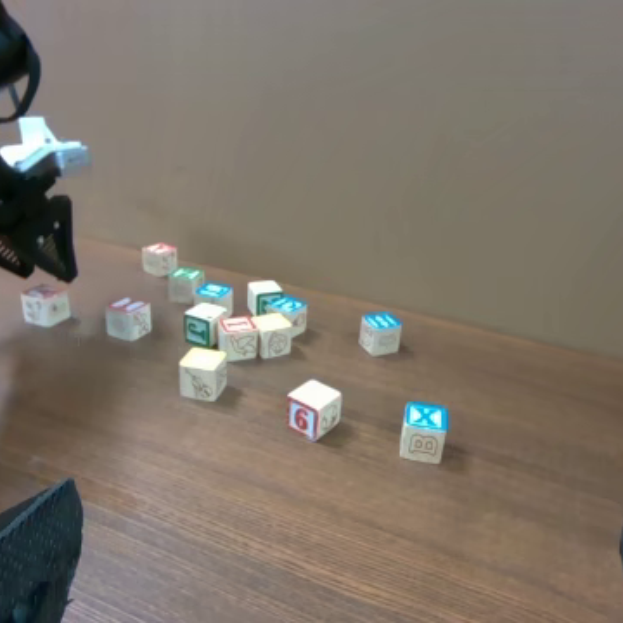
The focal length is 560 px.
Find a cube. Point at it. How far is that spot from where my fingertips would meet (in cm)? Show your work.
Where the fingertips would meet: at (351, 516), depth ~ 9.5 cm
Cube: at (314, 398), depth ~ 41.3 cm
Ahead = object depth - fingertip depth = 41.3 - 9.5 = 31.8 cm
Right of the fingertips ~ -2.8 cm
Down from the fingertips ~ 3.0 cm
Straight-line distance = sqrt(ahead**2 + right**2 + down**2) = sqrt(31.8**2 + (-2.8)**2 + 3.0**2) = 32.1 cm
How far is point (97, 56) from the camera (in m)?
0.666
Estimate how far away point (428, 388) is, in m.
0.501
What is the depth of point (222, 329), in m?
0.504
